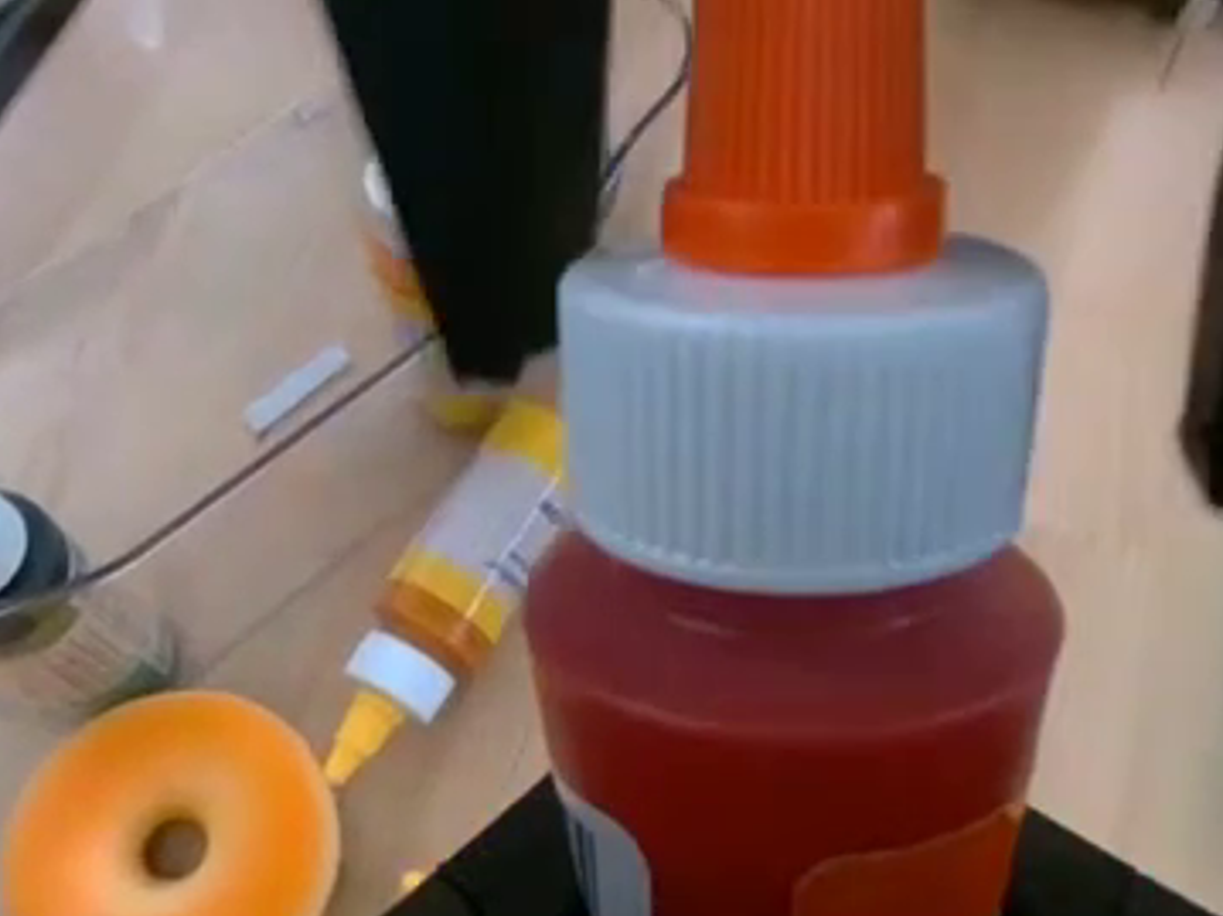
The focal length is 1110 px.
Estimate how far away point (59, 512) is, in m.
0.338
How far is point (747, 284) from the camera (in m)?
0.055
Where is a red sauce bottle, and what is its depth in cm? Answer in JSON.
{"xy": [788, 771], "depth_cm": 5.7}
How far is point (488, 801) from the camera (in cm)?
31.3
